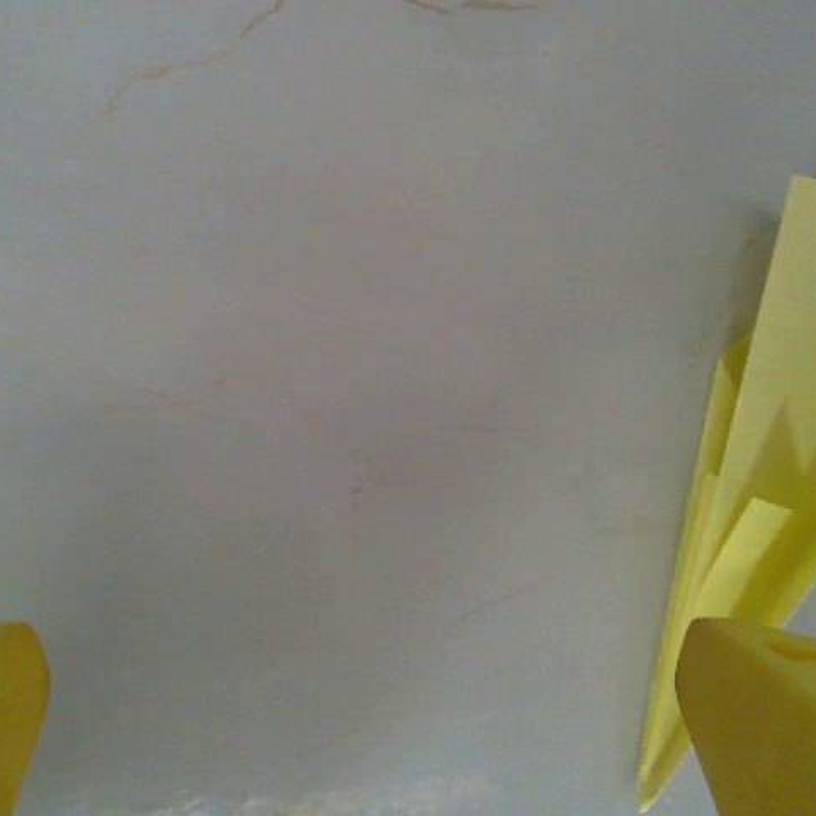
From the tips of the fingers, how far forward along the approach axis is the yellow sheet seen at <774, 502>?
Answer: 4 in or so.
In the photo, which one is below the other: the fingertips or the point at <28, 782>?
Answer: In the photo, the point at <28, 782> is below the fingertips.
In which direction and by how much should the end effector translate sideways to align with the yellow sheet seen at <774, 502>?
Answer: Best guess: 5 in to the right.
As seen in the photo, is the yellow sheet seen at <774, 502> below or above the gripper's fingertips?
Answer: In the photo, the yellow sheet seen at <774, 502> is above the gripper's fingertips.
